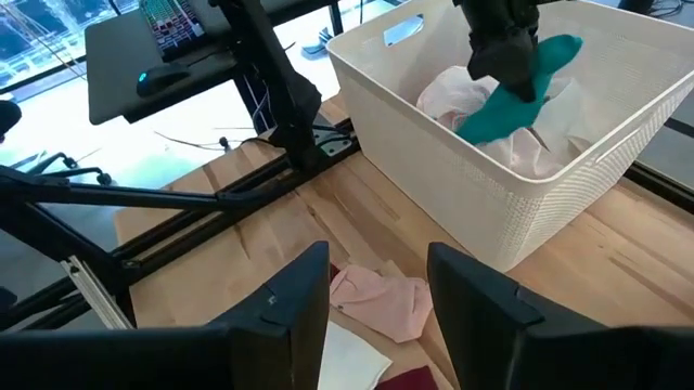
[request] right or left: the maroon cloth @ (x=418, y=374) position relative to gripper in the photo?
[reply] right
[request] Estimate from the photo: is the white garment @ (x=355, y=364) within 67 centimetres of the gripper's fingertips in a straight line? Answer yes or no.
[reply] yes
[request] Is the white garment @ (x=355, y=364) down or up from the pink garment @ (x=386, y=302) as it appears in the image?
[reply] down
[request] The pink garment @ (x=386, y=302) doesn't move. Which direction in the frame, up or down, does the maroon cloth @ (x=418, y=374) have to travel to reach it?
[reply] up
